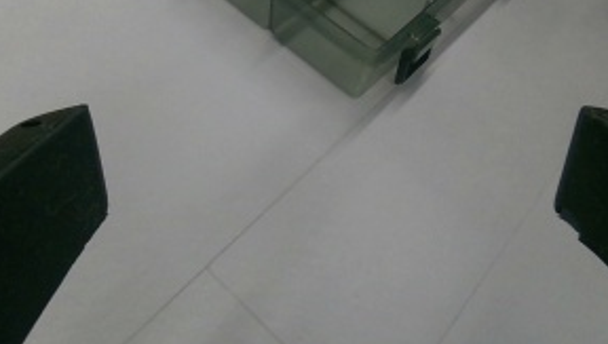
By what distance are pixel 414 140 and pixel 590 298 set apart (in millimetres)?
107

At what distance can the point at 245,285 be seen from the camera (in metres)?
0.19

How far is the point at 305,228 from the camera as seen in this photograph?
207 millimetres

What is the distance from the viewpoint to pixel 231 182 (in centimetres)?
21.3

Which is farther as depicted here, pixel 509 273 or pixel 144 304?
pixel 509 273

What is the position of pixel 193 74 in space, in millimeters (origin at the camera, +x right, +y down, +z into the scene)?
(-58, -51, 238)

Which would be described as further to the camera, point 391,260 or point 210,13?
point 210,13

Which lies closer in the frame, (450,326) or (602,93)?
(450,326)

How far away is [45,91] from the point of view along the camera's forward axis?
0.22m

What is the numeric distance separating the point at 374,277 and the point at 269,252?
0.05 m

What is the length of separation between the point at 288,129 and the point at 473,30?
0.14 m

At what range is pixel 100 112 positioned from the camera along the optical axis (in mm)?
222

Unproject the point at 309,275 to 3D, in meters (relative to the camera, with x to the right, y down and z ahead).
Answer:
(0.002, 0.044, 0.198)

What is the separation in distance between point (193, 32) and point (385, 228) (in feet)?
0.49

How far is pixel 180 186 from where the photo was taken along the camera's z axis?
0.21 meters

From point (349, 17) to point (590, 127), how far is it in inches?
8.21

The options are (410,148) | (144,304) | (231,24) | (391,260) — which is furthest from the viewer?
(231,24)

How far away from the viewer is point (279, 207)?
0.21 metres

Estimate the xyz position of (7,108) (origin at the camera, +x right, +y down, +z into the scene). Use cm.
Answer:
(-14.3, -3.1, 21.6)

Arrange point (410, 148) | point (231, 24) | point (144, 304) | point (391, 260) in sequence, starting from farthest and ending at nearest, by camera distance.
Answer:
point (231, 24) > point (410, 148) > point (391, 260) > point (144, 304)

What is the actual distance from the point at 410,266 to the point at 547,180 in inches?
3.58

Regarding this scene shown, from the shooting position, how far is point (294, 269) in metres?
0.20

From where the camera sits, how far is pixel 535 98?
258 millimetres
